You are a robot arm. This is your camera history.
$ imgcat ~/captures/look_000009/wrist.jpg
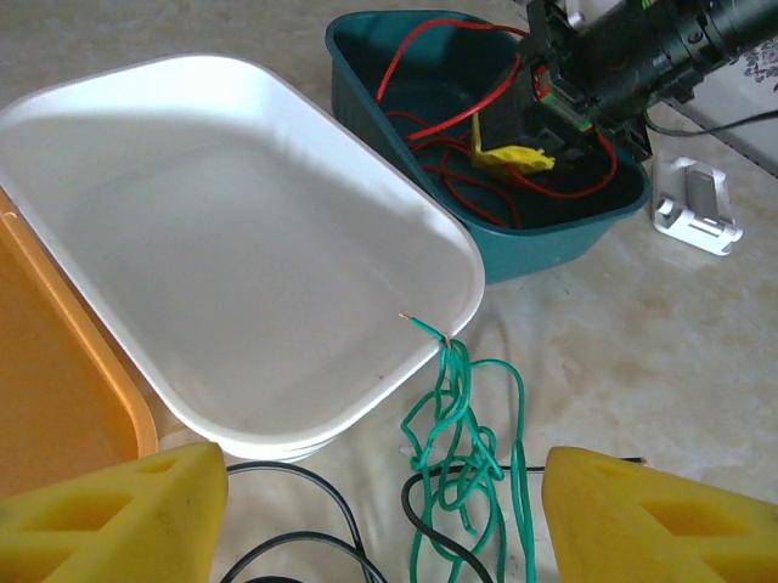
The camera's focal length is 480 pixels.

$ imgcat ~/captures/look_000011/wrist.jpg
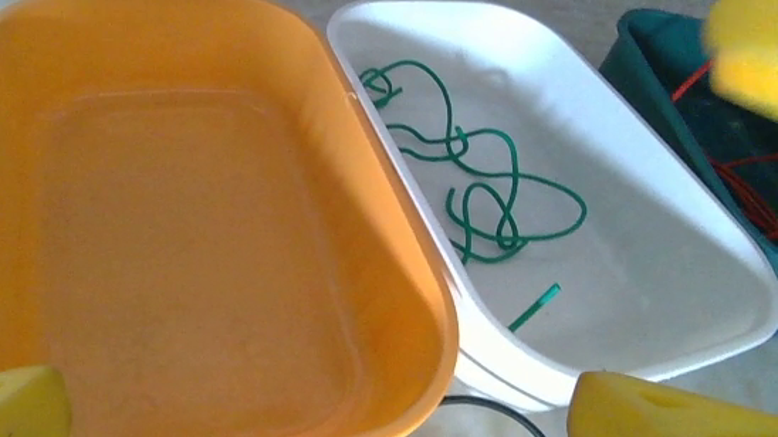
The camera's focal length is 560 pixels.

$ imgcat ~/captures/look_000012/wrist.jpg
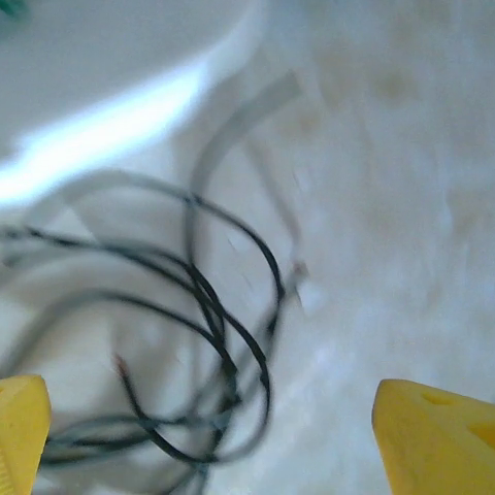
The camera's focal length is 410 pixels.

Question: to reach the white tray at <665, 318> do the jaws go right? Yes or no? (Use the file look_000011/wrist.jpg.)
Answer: Yes

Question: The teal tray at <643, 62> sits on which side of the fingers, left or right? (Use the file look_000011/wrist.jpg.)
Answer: Right

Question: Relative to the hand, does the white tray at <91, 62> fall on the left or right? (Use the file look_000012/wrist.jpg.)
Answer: Left

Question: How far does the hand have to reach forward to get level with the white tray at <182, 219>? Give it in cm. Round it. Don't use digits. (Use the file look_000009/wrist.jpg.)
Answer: Twenty-two centimetres

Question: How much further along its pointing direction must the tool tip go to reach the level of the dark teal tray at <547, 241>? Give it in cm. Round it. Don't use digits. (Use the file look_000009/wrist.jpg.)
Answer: Nineteen centimetres

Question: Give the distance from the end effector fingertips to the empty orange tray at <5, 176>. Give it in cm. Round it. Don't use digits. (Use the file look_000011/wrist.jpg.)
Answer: Nineteen centimetres

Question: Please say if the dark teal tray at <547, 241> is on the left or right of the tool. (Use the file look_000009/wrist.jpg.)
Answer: Right

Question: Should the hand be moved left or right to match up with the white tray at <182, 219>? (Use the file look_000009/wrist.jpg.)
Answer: Left

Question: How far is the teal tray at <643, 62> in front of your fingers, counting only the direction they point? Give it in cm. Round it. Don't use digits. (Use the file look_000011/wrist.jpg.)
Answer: Twenty-eight centimetres

